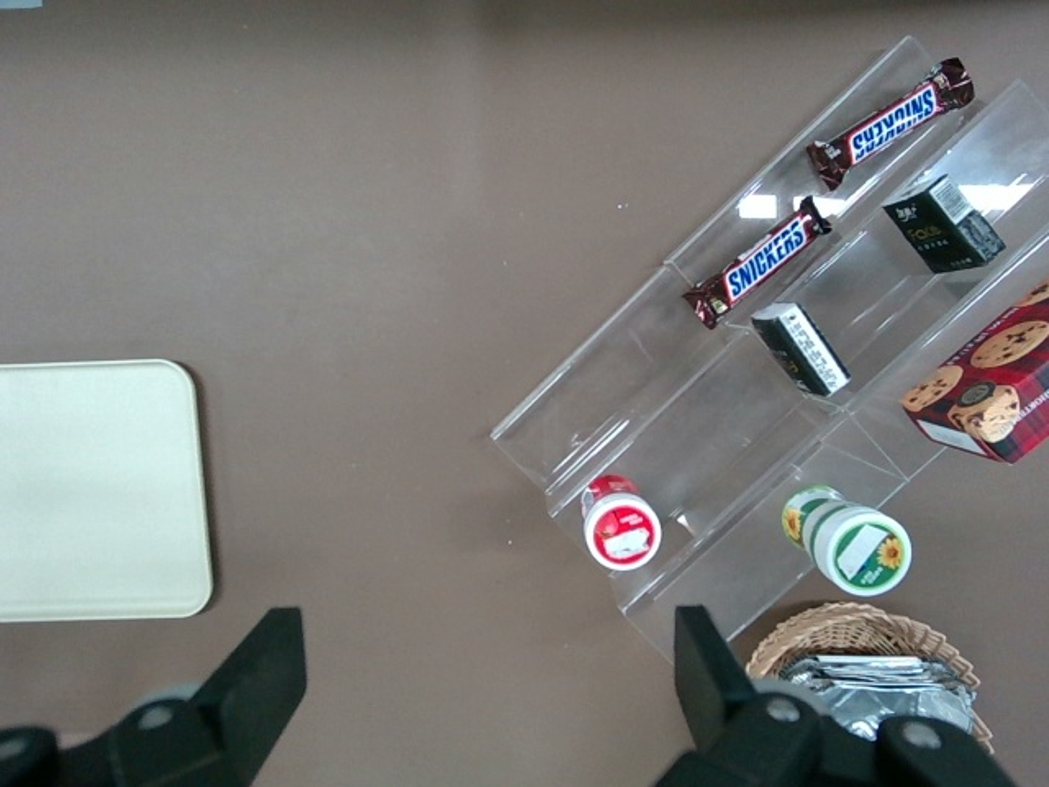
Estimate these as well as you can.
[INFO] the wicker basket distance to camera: 62.9 centimetres
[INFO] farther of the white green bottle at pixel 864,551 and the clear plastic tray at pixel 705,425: the clear plastic tray
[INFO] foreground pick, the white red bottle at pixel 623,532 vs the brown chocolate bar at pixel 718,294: the white red bottle
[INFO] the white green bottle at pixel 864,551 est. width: 4.5 centimetres
